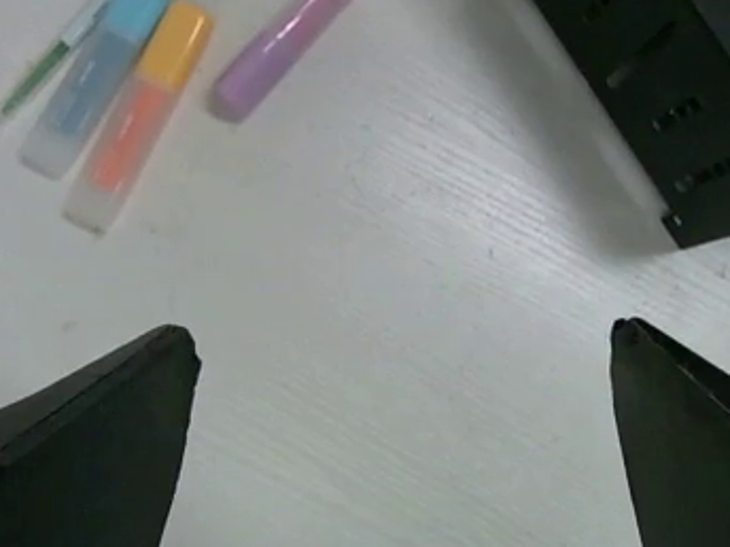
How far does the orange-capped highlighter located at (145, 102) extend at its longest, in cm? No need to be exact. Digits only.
12

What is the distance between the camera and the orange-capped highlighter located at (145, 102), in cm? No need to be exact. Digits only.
40

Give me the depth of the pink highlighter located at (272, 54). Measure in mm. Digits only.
425

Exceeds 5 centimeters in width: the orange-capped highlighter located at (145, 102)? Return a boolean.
False

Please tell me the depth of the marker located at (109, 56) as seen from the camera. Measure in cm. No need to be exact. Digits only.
41

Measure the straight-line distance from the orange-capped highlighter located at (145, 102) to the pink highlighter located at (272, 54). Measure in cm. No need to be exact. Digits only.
7

